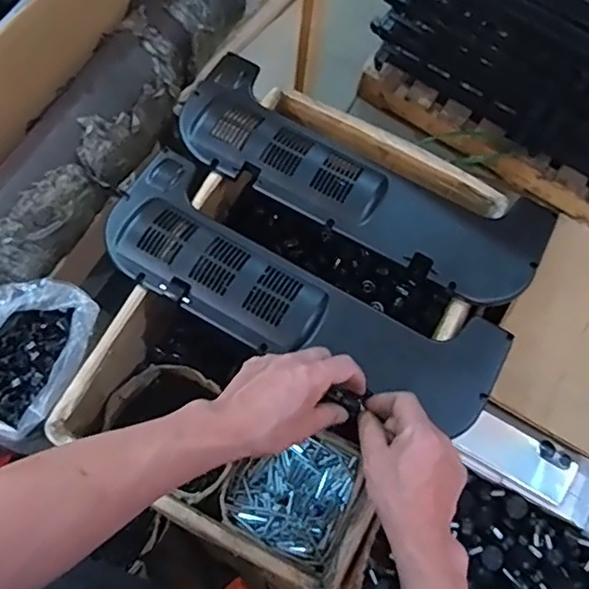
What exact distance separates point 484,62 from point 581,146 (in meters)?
0.376

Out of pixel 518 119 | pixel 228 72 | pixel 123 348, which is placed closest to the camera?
pixel 123 348

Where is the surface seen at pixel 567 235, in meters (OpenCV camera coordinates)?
(0.356, -0.077, 0.765)

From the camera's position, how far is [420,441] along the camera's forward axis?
52.0 cm

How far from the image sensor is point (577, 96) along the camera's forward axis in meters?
1.429

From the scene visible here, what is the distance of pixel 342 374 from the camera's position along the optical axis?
22.02 inches

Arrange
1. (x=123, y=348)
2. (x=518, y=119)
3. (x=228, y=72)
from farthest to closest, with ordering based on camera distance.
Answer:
(x=518, y=119), (x=228, y=72), (x=123, y=348)

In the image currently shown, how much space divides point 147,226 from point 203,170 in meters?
0.103

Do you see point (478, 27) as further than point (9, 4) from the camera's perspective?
Yes

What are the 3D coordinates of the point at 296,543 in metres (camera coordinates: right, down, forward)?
(0.002, 0.293, 0.689)

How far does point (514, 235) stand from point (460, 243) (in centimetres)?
7.3

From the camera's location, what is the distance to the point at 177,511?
1.979 feet

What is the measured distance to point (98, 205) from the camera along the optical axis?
0.752 meters

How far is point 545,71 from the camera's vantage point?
1.657 metres

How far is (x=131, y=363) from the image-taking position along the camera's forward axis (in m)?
0.739

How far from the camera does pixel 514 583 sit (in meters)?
0.679

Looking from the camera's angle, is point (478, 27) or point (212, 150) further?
point (478, 27)

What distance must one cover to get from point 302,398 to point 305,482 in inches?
10.06

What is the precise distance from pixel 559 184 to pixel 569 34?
1.521 feet

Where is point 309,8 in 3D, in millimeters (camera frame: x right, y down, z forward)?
(32, -599, 1227)

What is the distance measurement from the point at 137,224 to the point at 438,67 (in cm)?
137.1

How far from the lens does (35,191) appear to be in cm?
68.3

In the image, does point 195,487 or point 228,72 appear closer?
point 195,487
